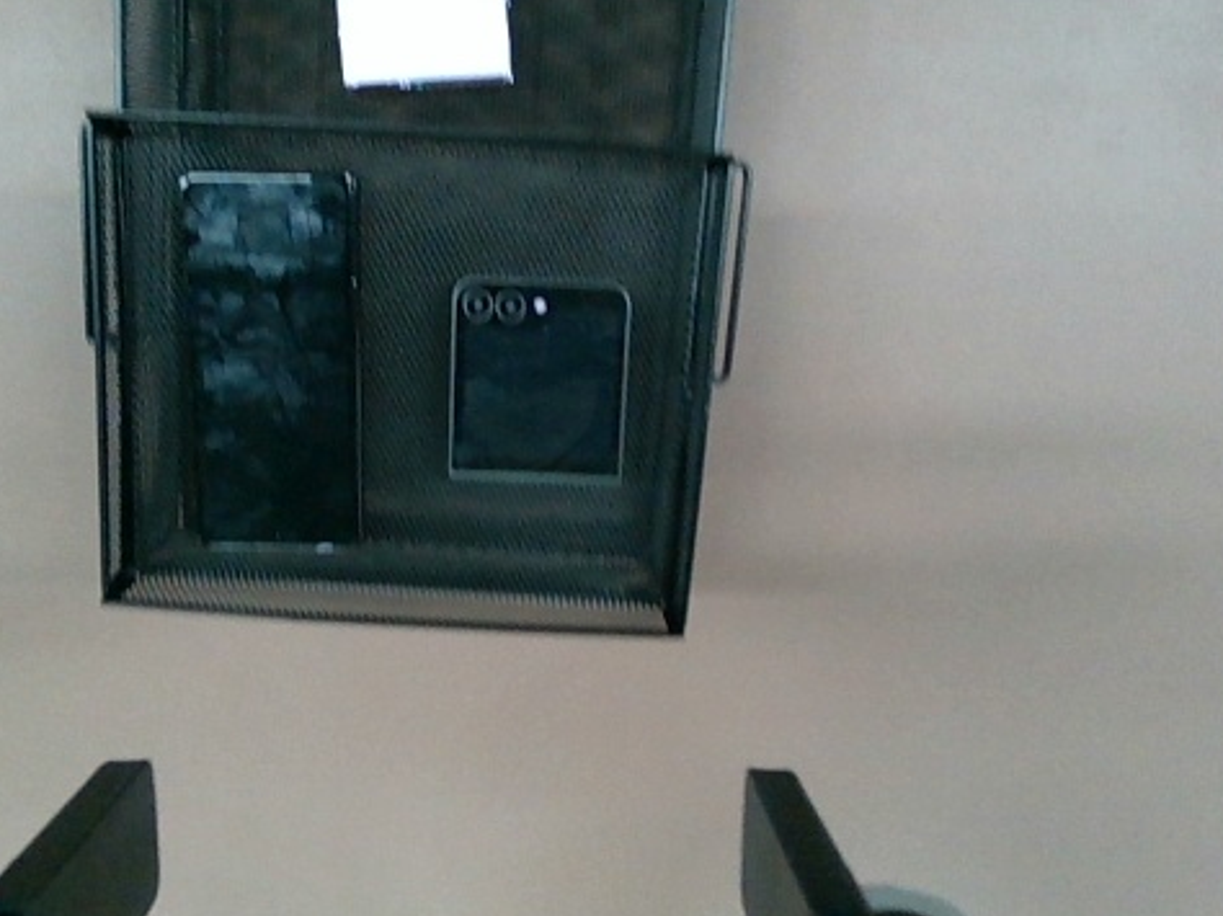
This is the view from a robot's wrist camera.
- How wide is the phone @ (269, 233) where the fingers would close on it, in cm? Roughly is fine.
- 7 centimetres
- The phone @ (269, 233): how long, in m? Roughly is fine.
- 0.16 metres
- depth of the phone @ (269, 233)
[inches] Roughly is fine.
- 16 inches
